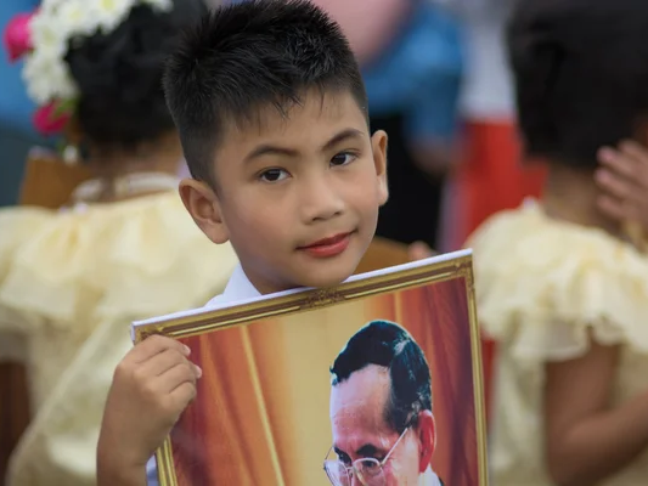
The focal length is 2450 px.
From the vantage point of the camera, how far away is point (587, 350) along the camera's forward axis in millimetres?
4627

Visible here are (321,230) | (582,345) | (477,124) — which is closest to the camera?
(321,230)

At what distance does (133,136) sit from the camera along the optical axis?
525cm

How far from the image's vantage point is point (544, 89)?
4998mm

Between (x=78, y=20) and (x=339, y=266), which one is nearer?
(x=339, y=266)

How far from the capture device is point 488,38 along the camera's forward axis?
7447 millimetres

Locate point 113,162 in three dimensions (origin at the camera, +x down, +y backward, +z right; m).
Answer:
(-0.18, -5.33, -0.46)

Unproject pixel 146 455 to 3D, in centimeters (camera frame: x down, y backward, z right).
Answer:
(25, -288, -21)

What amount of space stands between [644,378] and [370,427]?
1817mm

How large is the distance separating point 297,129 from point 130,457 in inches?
17.3

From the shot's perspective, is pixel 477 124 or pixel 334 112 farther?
pixel 477 124

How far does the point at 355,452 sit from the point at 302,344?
0.15 meters

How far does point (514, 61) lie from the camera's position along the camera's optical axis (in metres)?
5.07

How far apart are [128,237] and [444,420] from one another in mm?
1906

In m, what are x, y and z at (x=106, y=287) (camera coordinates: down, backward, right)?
(0.09, -4.83, -0.43)

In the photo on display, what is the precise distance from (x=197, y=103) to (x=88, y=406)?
6.22 ft

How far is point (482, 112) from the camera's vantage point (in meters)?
7.49

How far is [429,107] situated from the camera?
7.68 metres

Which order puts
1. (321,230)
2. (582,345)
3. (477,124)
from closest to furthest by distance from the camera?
(321,230) < (582,345) < (477,124)

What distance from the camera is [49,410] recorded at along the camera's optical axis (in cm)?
474

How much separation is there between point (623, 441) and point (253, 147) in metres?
1.80

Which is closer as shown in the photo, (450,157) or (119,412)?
(119,412)

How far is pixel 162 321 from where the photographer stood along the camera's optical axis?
9.17 ft
